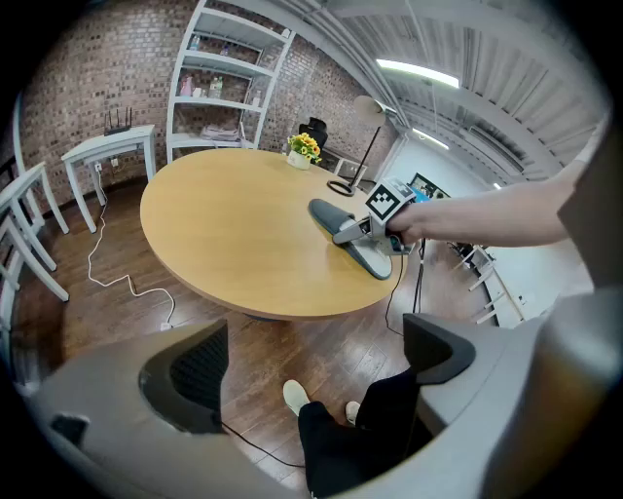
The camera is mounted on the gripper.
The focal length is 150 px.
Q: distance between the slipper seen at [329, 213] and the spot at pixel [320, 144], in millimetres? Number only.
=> 2256
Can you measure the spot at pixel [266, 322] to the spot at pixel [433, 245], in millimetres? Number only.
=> 5433
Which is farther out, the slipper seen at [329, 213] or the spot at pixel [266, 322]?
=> spot at pixel [266, 322]
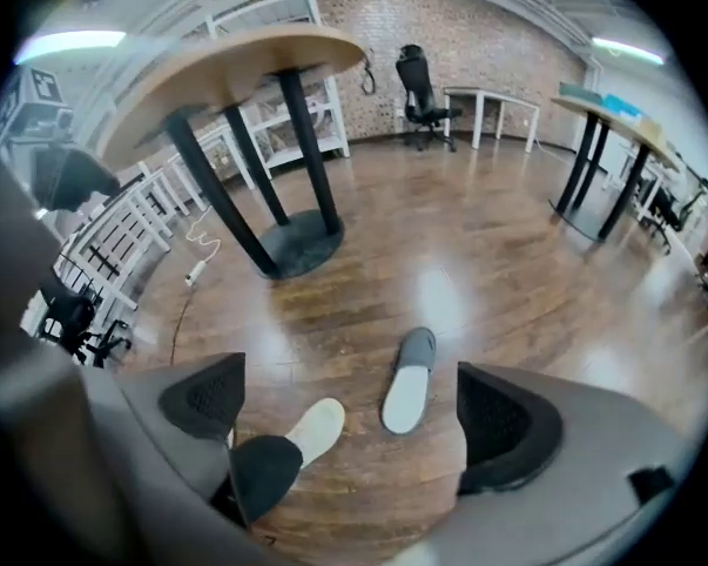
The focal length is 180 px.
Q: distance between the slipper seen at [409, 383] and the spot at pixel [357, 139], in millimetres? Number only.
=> 3034
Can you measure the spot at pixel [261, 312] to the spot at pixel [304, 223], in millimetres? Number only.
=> 640
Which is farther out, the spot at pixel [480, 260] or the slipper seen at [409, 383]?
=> spot at pixel [480, 260]
